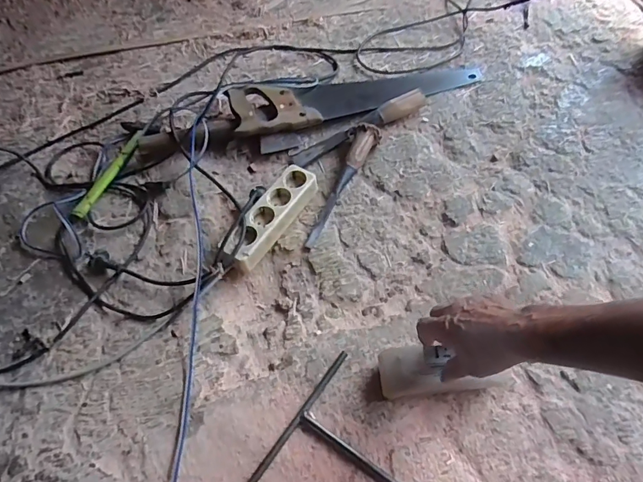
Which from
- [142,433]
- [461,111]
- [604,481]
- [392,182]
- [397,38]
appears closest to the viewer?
[604,481]

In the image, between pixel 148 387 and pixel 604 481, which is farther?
pixel 148 387

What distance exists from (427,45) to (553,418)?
788 millimetres

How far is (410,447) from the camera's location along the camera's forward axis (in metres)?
0.54

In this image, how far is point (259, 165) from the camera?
2.761 ft

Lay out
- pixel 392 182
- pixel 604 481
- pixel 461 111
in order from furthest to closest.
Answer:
pixel 461 111, pixel 392 182, pixel 604 481

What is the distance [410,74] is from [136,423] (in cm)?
81.0

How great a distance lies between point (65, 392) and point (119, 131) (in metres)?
0.53

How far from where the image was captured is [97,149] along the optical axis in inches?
35.63

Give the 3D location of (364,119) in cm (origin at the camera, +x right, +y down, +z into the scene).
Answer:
(8.3, -23.2, 84.0)

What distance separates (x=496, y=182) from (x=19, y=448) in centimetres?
78.7

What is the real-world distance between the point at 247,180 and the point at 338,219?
0.20 m

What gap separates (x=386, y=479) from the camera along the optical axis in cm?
51.9

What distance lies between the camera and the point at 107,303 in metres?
0.69

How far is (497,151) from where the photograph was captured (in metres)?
0.79

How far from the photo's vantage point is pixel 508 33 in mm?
978

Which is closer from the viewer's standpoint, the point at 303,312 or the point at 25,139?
the point at 303,312

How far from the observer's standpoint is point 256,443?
21.73 inches

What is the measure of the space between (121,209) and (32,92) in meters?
0.46

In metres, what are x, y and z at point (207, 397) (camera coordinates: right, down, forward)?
(-0.149, 0.206, 0.589)

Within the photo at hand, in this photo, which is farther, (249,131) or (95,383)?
(249,131)

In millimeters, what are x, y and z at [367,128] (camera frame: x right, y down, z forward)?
(83, -201, 790)

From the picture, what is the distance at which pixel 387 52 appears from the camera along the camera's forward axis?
975mm
